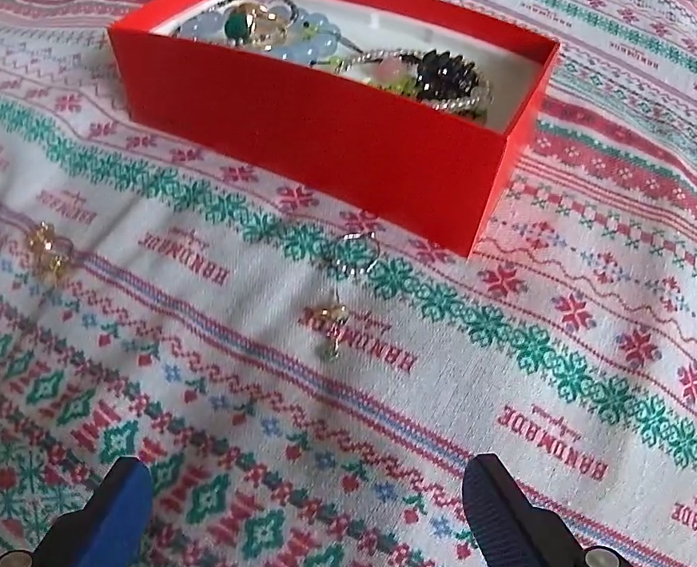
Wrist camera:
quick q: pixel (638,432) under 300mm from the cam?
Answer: yes
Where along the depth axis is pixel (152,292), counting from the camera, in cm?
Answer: 16.2cm
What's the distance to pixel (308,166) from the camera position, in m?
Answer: 0.188m
